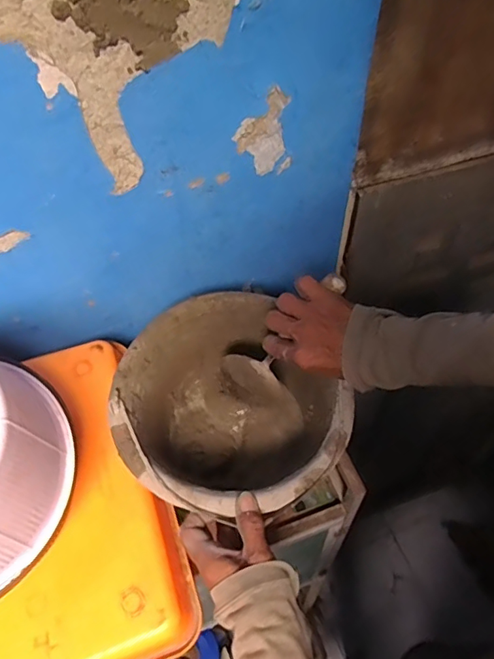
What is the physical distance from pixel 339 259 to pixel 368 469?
161.8 cm

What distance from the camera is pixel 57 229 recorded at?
527 mm

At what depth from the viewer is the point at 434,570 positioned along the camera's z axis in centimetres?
201.9

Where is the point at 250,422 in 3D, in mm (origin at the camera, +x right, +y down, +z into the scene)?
(5, 117, 618)

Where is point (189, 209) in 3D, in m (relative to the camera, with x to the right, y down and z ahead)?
(-0.066, -0.138, 0.563)

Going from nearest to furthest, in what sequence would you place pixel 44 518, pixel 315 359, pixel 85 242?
pixel 44 518 < pixel 315 359 < pixel 85 242

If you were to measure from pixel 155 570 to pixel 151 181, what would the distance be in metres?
0.388

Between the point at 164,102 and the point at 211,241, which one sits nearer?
the point at 164,102

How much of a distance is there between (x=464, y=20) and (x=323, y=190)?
232mm

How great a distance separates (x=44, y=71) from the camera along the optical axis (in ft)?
1.323

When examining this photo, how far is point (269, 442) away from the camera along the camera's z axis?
23.58 inches

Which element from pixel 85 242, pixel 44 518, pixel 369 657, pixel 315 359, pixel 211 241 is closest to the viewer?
pixel 44 518

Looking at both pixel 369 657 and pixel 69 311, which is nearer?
pixel 69 311

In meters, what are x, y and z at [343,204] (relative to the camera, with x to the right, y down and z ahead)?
(0.131, -0.170, 0.666)

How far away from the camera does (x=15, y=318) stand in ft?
1.965

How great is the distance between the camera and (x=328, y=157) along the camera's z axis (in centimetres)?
58.5

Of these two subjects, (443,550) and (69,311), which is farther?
(443,550)

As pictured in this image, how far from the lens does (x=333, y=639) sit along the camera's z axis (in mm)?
1912

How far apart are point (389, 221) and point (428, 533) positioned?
1776 millimetres

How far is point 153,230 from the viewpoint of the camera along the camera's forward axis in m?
0.570

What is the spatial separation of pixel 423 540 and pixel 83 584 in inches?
77.45

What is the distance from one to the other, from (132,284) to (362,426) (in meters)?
1.749

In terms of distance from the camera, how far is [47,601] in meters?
0.445
